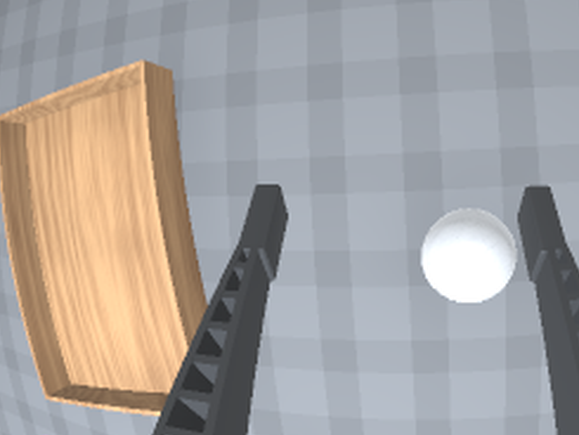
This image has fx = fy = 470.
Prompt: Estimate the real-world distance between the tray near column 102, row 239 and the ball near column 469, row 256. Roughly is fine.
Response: I'd say 24 cm.

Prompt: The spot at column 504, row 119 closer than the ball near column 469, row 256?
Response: No

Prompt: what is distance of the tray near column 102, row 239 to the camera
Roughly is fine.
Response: The camera is 31 cm from the tray near column 102, row 239.

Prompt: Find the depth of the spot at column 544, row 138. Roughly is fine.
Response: Maybe 21 cm.

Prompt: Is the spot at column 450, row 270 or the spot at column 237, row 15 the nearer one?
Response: Pretty sure it's the spot at column 450, row 270.

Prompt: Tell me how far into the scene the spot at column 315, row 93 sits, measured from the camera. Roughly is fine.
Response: Estimated at 25 cm.

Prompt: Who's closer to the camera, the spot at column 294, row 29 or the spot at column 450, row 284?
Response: The spot at column 450, row 284 is closer to the camera.

